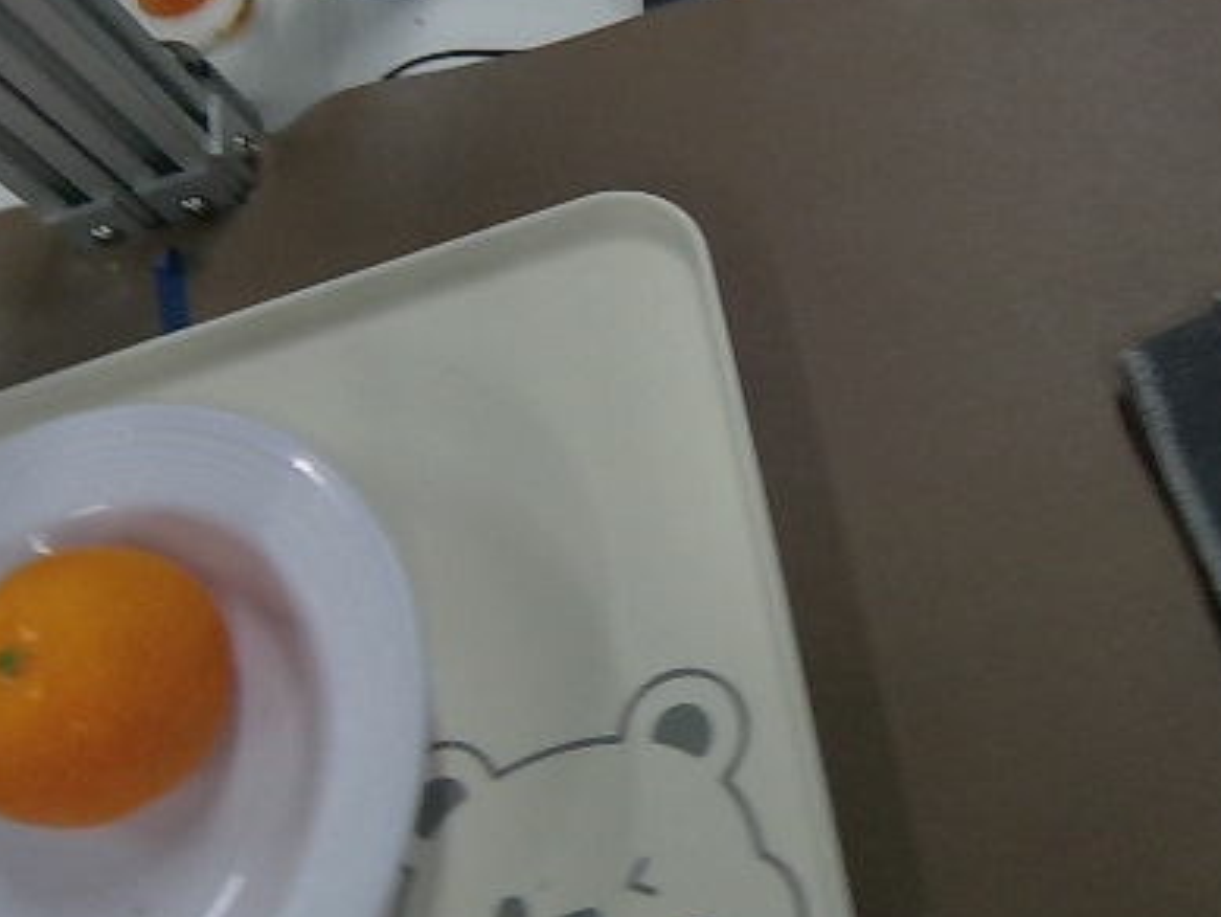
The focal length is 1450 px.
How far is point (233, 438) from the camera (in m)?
0.44
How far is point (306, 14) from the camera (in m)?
0.69
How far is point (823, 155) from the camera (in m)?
0.47
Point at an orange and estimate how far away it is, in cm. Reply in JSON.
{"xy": [86, 683], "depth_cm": 38.0}
